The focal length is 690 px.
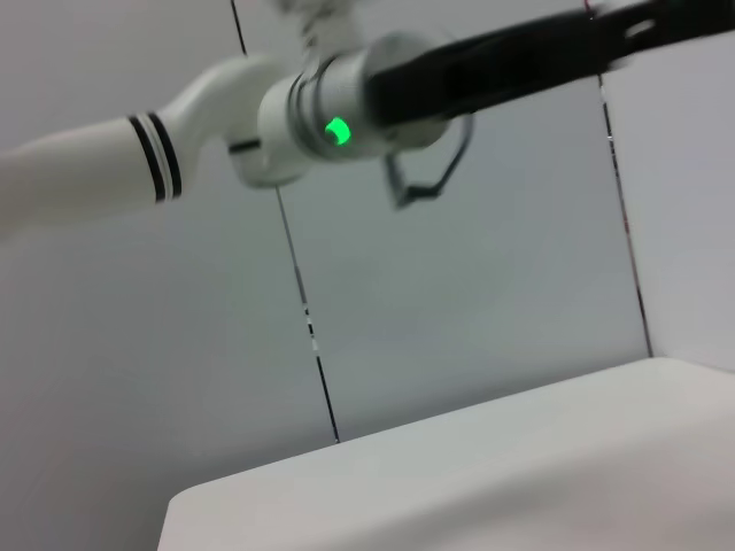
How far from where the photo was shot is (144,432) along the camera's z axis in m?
0.771

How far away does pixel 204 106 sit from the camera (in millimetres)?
465

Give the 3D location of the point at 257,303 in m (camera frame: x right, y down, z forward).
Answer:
(-0.132, 0.030, 0.782)

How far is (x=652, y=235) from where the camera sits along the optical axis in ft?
2.635

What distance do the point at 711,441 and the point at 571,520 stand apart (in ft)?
0.544

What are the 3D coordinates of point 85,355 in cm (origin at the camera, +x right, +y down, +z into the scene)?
(-31.2, 8.4, 75.4)

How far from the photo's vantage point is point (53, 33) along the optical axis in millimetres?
711

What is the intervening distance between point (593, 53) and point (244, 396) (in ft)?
1.855

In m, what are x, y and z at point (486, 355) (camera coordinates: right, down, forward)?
(0.132, 0.093, 0.826)

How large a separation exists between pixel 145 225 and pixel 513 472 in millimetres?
456

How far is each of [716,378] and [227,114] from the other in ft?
1.874

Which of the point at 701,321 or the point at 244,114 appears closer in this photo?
the point at 244,114

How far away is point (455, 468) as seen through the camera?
0.647m

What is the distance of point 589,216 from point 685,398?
0.242m

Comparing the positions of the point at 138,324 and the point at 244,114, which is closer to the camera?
the point at 244,114

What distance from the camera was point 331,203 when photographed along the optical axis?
785 millimetres

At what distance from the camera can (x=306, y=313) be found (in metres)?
0.791

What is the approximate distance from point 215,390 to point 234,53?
369 millimetres

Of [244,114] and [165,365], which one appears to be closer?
[244,114]

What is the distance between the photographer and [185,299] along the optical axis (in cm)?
76.9

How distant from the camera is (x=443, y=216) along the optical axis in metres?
0.806
